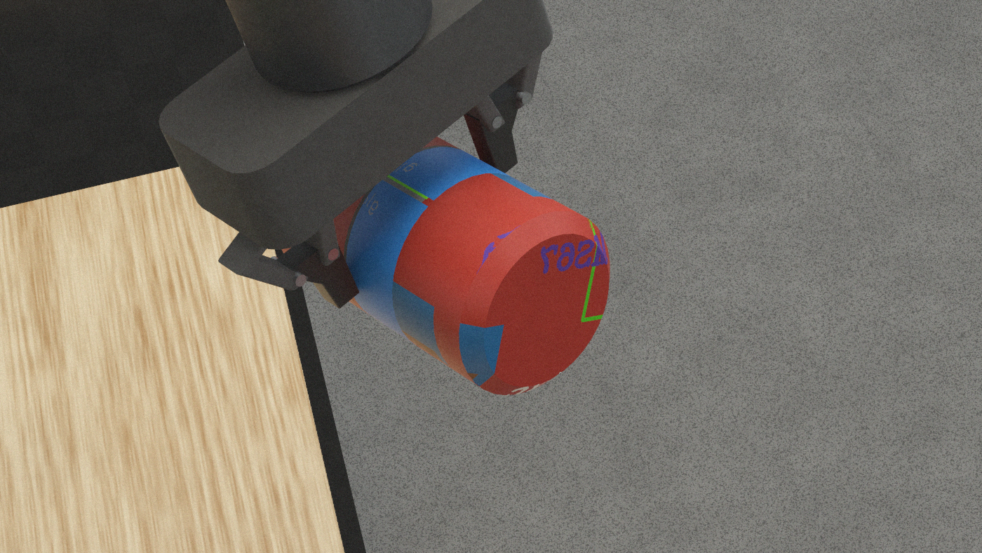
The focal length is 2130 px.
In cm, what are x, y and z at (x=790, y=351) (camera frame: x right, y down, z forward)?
(27.3, 6.8, 193.3)

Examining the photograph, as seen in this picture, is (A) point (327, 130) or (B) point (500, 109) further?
(B) point (500, 109)

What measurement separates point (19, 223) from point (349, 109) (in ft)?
1.839

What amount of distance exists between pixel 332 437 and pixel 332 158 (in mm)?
977

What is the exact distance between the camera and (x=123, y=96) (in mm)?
1343

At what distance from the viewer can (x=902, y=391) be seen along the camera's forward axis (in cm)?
189.3

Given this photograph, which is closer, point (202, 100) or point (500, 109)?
point (202, 100)

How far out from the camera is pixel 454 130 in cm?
215.1

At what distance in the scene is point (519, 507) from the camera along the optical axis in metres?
1.849

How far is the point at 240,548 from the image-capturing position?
1.048 metres

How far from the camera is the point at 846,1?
2.224 m

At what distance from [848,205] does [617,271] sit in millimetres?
233

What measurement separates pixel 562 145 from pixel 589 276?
1.391 meters

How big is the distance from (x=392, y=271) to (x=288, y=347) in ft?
1.302

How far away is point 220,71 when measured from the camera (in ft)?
2.362

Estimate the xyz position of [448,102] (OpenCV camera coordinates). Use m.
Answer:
(-0.014, -0.058, 0.716)

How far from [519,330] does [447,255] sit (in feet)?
0.118

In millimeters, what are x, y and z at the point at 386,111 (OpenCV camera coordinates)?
(-34, -54, 699)

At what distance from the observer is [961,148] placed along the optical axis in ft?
6.811

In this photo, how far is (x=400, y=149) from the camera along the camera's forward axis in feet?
2.331

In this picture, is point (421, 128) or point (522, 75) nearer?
point (421, 128)
